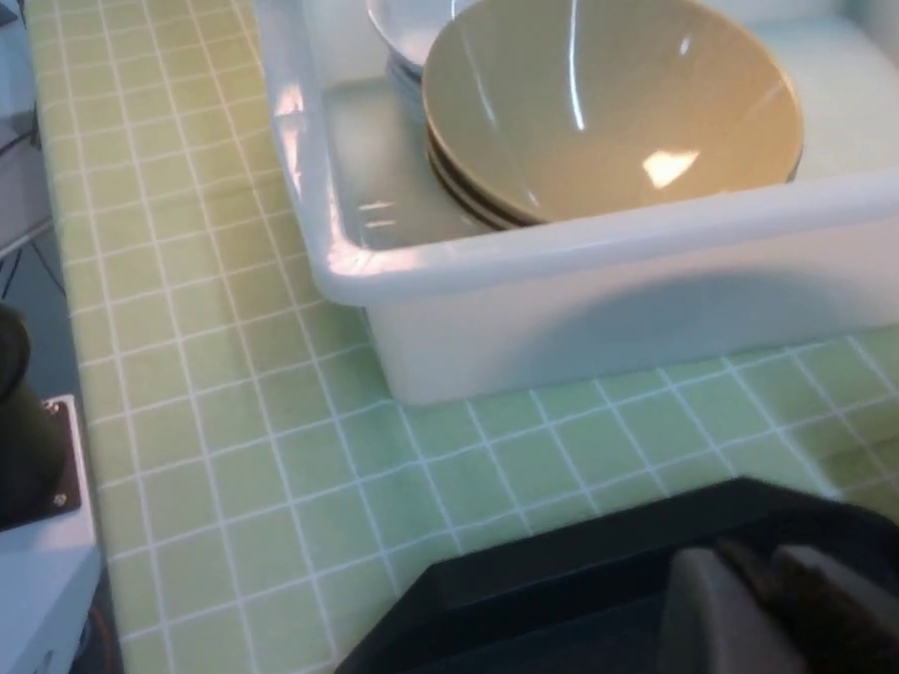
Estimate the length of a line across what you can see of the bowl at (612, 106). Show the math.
True size ≈ 22.3 cm
Opposite edges: (425, 111), (801, 111)
Size in pixels = 801 − 425 = 376 px
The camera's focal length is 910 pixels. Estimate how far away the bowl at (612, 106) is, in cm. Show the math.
Depth = focal length × true size ÷ size in pixels = 910 × 22.3 ÷ 376 = 54.0 cm
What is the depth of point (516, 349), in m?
0.503
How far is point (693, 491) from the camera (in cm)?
46.7
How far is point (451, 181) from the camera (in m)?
0.541
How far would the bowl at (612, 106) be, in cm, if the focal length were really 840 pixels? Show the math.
Depth = focal length × true size ÷ size in pixels = 840 × 22.3 ÷ 376 = 49.8 cm
